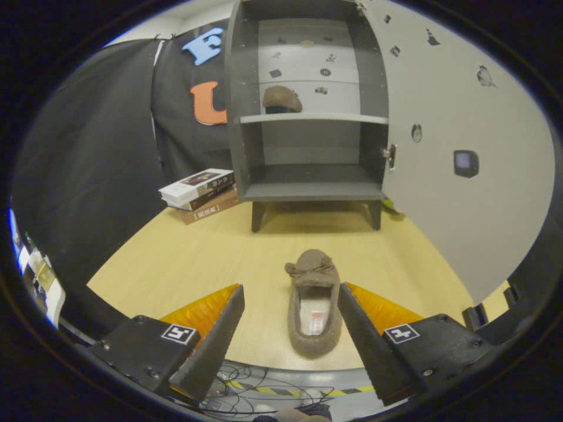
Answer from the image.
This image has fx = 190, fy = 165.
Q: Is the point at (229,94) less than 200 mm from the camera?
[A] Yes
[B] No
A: B
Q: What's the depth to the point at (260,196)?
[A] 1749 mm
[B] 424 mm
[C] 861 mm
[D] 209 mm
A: B
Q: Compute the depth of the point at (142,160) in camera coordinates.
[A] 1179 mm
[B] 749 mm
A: B
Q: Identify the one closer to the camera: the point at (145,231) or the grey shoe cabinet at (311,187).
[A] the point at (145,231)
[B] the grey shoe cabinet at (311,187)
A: B
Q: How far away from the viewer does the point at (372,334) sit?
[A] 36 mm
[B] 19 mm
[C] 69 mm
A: C
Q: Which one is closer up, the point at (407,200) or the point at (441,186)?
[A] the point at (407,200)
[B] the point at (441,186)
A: B
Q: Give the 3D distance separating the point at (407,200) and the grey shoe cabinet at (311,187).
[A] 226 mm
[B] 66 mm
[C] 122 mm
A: A
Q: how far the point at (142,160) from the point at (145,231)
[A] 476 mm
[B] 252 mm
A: A
